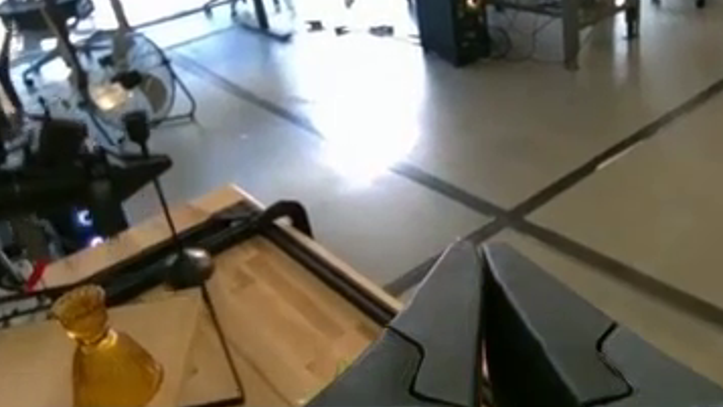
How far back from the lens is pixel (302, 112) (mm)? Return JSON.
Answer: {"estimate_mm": 3707}
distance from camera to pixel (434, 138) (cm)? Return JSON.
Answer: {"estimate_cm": 314.2}
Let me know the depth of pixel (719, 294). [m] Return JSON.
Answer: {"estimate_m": 1.926}
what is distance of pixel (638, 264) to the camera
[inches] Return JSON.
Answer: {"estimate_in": 82.9}
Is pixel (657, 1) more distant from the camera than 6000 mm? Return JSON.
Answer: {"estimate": false}
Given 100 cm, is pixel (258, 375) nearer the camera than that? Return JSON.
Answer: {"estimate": true}
